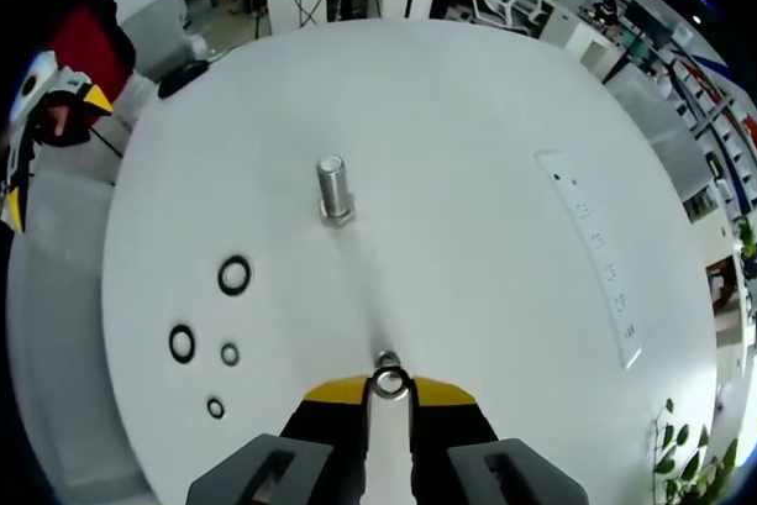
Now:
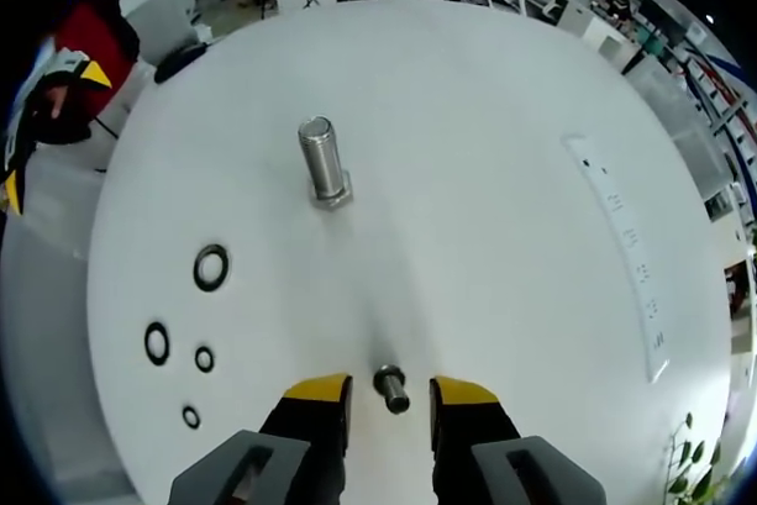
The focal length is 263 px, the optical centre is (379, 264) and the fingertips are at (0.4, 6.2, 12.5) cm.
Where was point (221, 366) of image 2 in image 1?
[246, 361]
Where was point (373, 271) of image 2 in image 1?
[375, 278]
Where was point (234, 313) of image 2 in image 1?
[256, 315]
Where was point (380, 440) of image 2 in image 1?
[388, 440]
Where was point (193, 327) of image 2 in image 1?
[218, 327]
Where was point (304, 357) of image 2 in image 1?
[320, 355]
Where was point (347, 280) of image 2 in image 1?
[354, 287]
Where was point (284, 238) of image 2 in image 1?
[299, 251]
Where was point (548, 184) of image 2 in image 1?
[521, 199]
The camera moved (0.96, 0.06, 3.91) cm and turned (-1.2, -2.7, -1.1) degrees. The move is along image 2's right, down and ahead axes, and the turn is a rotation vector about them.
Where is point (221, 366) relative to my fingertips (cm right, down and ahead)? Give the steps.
Match in image 1: (246, 361)
Lens distortion: too large to triangulate
Depth by eye ≈ 14.4 cm
Right of the camera ≈ -10.7 cm
Down from the camera ≈ 6.9 cm
From the fingertips = (right, down, depth) − fingertips = (-10.7, 6.9, 14.4) − (0.4, 6.2, 12.5) = (-11.1, 0.7, 1.9) cm
Would closing now pinch that exact spot? no
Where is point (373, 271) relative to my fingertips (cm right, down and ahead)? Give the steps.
Match in image 1: (375, 278)
Lens distortion: small
Without the rotation = (375, 278) rotated by (1.2, 2.7, 1.1) degrees = (387, 273)
Parallax in x = 387 − 373 = 14 px
Pixels from centre = 387 − 379 = 8 px
Depth = (focal length × move right − pixels from centre × move ahead) ÷ parallax = (263 × 0.96 − 8 × 3.91) ÷ 14 = (252.48 − 31.28) ÷ 14 = 221.2 ÷ 14 = 15.8 cm
Right of the camera = (x − centre x) × depth ÷ focal length = (373 − 379) × 15.8 ÷ 263 = -0.4 cm
Down from the camera = (y − centre y) × depth ÷ focal length = (271 − 264) × 15.8 ÷ 263 = 0.4 cm
From the fingertips = (right, down, depth) − fingertips = (-0.4, 0.4, 15.8) − (0.4, 6.2, 12.5) = (-0.8, -5.8, 3.3) cm
Would closing now pinch that exact spot? no
